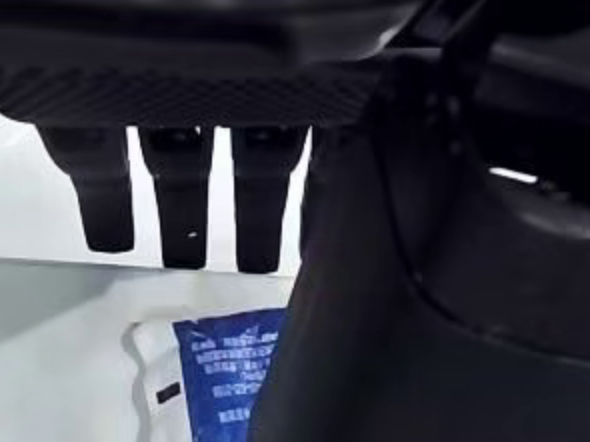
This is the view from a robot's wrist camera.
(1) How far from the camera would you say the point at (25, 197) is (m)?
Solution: 0.226
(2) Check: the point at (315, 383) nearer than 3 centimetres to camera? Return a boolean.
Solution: false
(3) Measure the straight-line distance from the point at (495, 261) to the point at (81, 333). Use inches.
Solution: 7.0
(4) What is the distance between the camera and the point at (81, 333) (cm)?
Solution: 19.8
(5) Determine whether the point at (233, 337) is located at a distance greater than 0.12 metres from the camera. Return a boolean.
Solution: true
